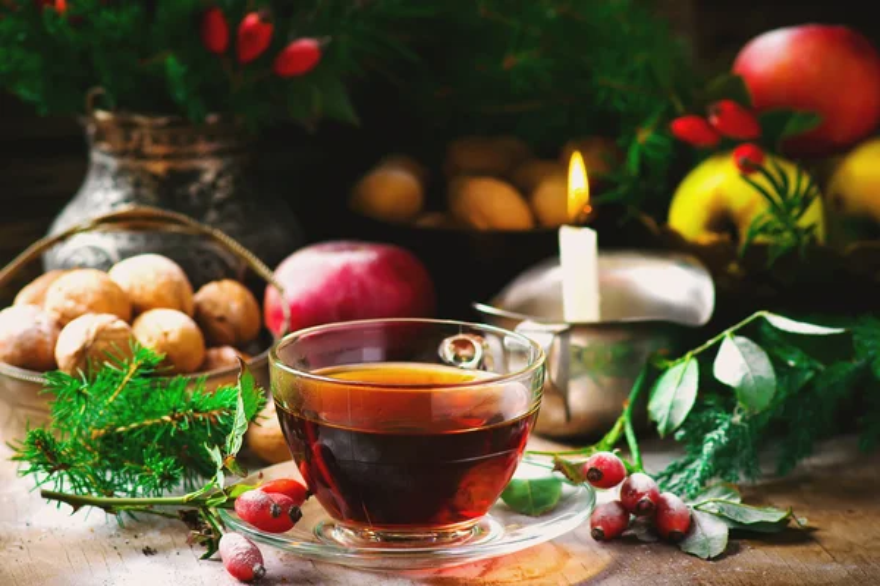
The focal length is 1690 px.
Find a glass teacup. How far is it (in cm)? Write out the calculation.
Location: (405, 422)
Edges: (282, 428), (537, 413)
Size in the image = √((537 − 282)² + (428 − 413)²) = 255 px
Physical size ≈ 9.5 cm
Depth = focal length × physical size ÷ size in the image = 1690 × 9.5 ÷ 255 = 63.0 cm
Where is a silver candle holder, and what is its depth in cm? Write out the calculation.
Location: (606, 342)
Edges: (536, 427), (706, 268)
Size in the image = √((706 − 536)² + (427 − 268)²) = 233 px
Physical size ≈ 10.4 cm
Depth = focal length × physical size ÷ size in the image = 1690 × 10.4 ÷ 233 = 75.4 cm
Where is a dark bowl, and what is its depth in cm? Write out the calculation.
Location: (484, 254)
Edges: (346, 236), (654, 242)
Size in the image = √((654 − 346)² + (242 − 236)²) = 308 px
Physical size ≈ 16.2 cm
Depth = focal length × physical size ÷ size in the image = 1690 × 16.2 ÷ 308 = 88.9 cm
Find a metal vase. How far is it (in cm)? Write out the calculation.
Location: (172, 186)
Edges: (84, 183), (295, 219)
Size in the image = √((295 − 84)² + (219 − 183)²) = 214 px
Physical size ≈ 11.2 cm
Depth = focal length × physical size ÷ size in the image = 1690 × 11.2 ÷ 214 = 88.4 cm
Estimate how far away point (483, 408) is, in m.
0.62
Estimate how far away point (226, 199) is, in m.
0.90
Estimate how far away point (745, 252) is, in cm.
80.9
